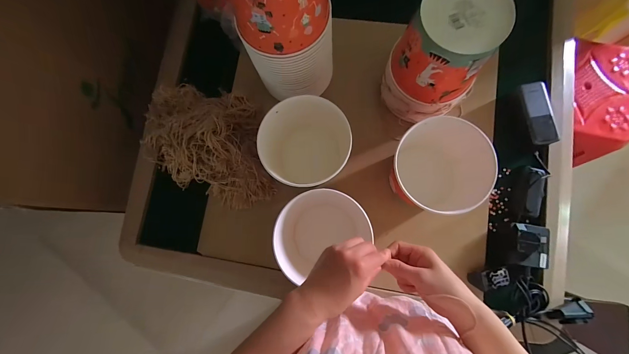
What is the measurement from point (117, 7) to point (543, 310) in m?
1.147

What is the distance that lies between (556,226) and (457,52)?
0.425m

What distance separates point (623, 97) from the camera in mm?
731

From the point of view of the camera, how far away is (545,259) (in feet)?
1.624

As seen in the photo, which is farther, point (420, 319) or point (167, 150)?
point (167, 150)

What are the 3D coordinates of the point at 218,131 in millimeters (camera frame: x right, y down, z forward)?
(-187, -89, 518)

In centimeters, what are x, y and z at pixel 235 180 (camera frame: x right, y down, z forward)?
(-16.9, 0.8, 56.9)

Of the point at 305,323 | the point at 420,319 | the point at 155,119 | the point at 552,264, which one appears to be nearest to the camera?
the point at 305,323

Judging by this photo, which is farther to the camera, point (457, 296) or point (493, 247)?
point (493, 247)

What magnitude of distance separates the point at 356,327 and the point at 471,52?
420 mm

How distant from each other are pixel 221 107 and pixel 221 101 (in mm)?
21

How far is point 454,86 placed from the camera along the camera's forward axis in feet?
1.458

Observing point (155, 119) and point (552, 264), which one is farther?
point (155, 119)

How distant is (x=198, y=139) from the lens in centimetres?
52.7

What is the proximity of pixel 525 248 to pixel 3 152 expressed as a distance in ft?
3.316

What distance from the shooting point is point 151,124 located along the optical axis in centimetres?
61.1

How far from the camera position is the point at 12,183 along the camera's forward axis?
1.737ft

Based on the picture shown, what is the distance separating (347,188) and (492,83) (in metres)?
0.399

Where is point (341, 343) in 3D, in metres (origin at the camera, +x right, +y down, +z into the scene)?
(0.030, 0.189, 0.303)

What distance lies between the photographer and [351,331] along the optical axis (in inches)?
13.34

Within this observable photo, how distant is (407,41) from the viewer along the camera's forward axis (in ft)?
1.421

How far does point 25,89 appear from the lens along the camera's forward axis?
22.08 inches

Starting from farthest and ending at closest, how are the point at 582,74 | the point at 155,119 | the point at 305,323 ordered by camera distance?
1. the point at 582,74
2. the point at 155,119
3. the point at 305,323
